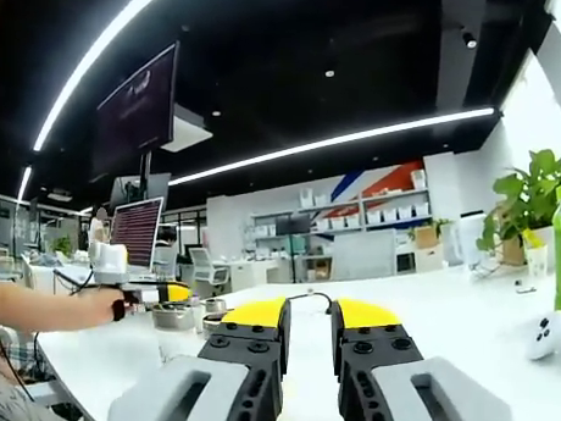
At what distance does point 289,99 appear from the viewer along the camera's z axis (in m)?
3.325

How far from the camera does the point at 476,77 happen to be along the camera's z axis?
2.453m

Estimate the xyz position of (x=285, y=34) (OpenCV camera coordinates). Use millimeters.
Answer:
(7, -1781, 2175)

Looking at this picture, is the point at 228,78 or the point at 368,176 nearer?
the point at 228,78

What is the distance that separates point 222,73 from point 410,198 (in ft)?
13.853

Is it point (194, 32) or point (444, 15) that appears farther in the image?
point (194, 32)

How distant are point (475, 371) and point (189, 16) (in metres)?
2.817

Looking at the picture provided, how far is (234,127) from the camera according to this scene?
3950mm

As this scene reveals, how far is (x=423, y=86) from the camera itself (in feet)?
9.468

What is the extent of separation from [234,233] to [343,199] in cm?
256.2

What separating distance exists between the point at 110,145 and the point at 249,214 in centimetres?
509.7

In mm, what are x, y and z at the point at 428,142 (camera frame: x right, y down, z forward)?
(3025, -1361, 4486)

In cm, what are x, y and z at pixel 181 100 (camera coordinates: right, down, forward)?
(-141.5, -145.9, 311.9)

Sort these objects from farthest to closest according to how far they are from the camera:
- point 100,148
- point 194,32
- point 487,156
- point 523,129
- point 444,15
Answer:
point 487,156
point 523,129
point 194,32
point 444,15
point 100,148

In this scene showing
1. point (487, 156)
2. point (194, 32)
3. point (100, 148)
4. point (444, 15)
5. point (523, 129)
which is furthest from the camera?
point (487, 156)

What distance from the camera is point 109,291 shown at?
35.5 cm

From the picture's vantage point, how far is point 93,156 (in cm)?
88.4

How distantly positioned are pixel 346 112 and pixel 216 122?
80.76 inches

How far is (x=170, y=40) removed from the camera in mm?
2076

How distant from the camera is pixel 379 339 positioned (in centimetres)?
7.4

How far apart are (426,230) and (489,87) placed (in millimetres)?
2530

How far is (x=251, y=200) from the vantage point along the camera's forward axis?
5.964 metres

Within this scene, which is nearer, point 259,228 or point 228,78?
point 228,78
